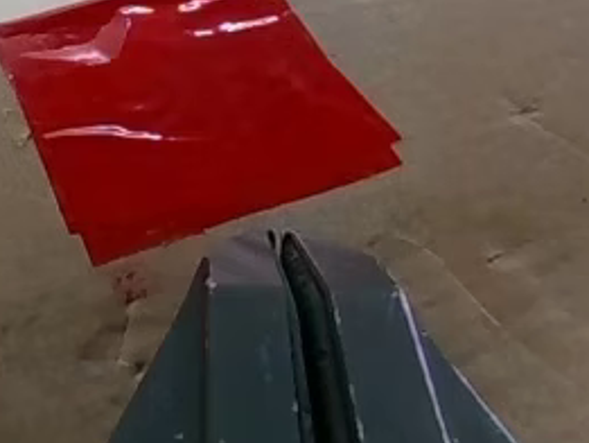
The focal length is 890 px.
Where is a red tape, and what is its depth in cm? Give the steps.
Location: (186, 107)
Opposite edges: (40, 146), (323, 55)
Size in the image = √((323 − 40)² + (146 − 55)²) = 297 px
Actual size ≈ 4.6 cm
Depth = focal length × actual size / size in the image = 890 × 4.6 / 297 = 13.8 cm
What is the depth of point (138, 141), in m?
0.125
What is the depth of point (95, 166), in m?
0.122
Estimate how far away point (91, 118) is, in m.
0.128
